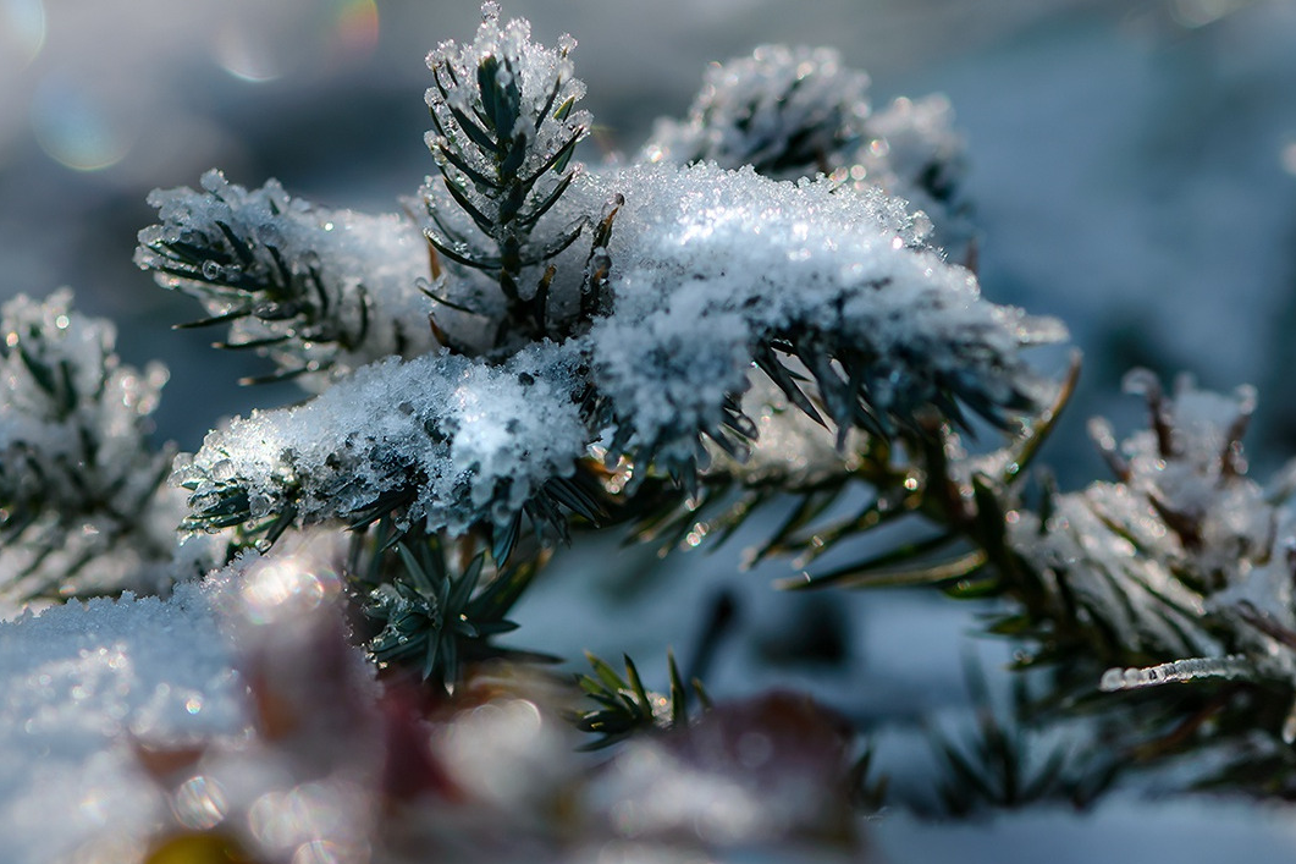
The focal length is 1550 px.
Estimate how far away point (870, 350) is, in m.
0.15
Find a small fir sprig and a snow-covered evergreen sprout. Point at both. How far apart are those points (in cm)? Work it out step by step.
Small fir sprig: pixel (21, 458), depth ≈ 19.7 cm
Snow-covered evergreen sprout: pixel (584, 322), depth ≈ 18.0 cm
Offset across the image ≈ 7.3 cm
Depth offset = 19.7 - 18.0 = 1.7 cm
Straight-line distance = sqrt(offset across the image^2 + depth offset^2) = sqrt(7.3^2 + 1.7^2) = 7.5 cm
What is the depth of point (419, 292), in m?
0.19
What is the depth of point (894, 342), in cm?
15.0
